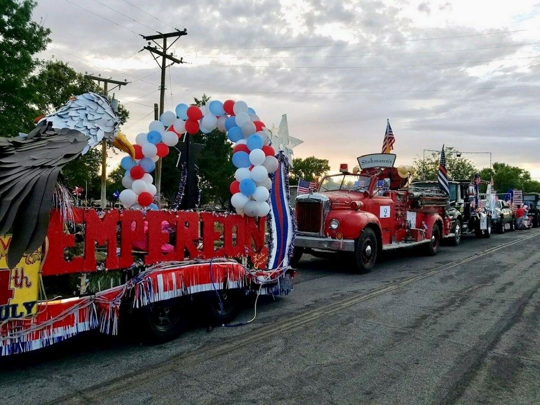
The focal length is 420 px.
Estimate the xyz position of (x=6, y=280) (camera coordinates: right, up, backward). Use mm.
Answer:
(-2142, -635, -3379)

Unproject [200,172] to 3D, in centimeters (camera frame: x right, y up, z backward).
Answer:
(-537, 233, -3234)

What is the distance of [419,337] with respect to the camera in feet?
16.7

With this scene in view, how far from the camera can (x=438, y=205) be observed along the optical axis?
507 inches

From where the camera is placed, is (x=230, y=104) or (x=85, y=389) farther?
(x=230, y=104)

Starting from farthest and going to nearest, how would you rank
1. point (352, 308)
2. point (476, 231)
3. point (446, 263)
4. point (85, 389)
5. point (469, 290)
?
point (476, 231)
point (446, 263)
point (469, 290)
point (352, 308)
point (85, 389)

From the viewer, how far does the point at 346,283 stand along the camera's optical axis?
825 centimetres

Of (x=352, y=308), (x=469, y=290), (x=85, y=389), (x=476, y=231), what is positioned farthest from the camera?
(x=476, y=231)

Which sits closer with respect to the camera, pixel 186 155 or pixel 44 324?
pixel 44 324

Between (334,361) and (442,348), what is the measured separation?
1358 mm

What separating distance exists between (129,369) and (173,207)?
144 inches

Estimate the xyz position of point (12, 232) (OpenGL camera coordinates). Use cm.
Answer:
(-205, -24, -330)

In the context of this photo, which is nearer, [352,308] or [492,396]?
[492,396]

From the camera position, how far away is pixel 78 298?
3.88 m

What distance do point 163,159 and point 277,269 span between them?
20.3m

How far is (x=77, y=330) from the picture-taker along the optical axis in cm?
388

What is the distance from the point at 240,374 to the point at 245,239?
214cm

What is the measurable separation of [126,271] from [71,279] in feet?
1.86

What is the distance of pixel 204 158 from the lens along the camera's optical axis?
1266 inches

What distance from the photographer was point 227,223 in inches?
217

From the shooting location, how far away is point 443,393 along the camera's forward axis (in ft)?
11.9

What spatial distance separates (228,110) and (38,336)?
12.3 feet

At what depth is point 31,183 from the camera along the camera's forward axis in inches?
131
